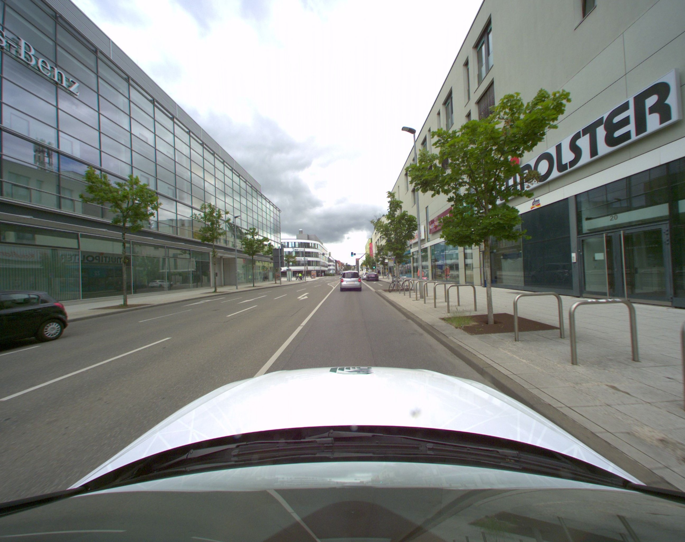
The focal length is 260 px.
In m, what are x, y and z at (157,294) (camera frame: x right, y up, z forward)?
(-16.15, -2.08, 21.79)

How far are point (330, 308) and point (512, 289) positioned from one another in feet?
31.2

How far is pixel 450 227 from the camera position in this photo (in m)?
7.11

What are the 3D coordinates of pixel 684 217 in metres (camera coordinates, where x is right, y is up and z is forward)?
(9.96, 1.52, 7.58)

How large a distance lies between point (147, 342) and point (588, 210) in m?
14.6

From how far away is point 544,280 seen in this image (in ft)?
36.5

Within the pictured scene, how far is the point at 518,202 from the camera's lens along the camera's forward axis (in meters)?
12.5

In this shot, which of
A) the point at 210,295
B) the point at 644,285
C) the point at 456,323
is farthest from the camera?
the point at 210,295

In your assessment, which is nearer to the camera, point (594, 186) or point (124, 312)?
point (594, 186)

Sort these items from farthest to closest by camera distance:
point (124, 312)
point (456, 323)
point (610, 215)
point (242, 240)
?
point (242, 240) > point (124, 312) > point (610, 215) > point (456, 323)

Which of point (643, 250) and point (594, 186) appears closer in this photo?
point (594, 186)

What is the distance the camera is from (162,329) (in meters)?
7.88

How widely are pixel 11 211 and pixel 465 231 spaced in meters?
20.4

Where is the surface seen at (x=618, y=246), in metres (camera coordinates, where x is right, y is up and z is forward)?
(8.40, 0.71, 7.95)

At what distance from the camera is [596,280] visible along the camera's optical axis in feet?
30.7

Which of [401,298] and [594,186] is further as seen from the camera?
[401,298]

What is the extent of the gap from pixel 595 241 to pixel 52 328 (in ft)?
57.7

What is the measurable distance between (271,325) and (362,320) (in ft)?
8.85

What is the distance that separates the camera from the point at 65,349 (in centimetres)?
606

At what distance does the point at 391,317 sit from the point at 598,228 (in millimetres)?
8352

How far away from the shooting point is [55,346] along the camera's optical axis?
641 centimetres

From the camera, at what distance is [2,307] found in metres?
6.23

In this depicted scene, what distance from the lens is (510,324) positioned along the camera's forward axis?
595 cm
